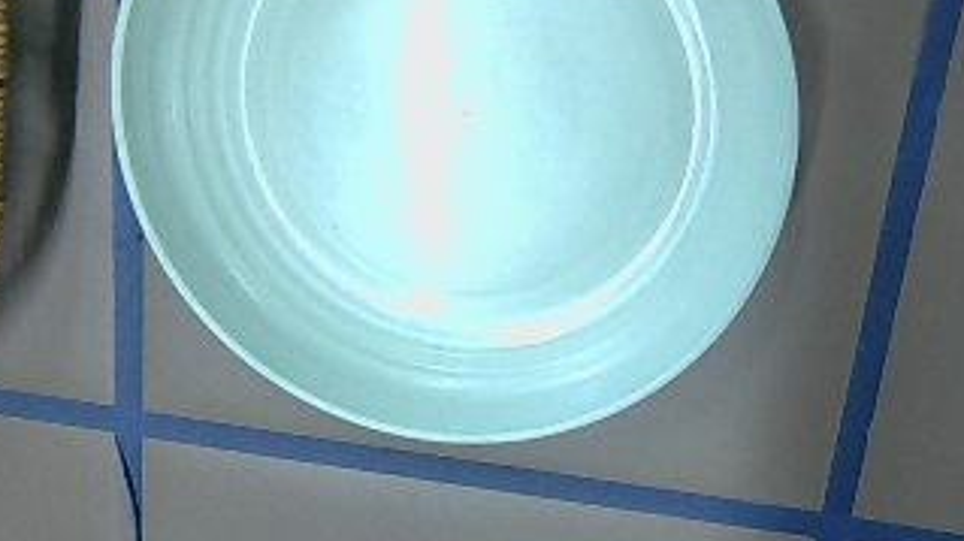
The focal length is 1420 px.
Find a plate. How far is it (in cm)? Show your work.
Pixel: (457, 68)
Endpoints: (116, 102), (796, 102)
Size in pixels = 796 − 116 = 680 px
Actual size ≈ 19.3 cm
Distance = focal length × actual size ÷ size in pixels = 1420 × 19.3 ÷ 680 = 40.3 cm
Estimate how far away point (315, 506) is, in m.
0.48
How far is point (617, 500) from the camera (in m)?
0.47
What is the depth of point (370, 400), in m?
0.43
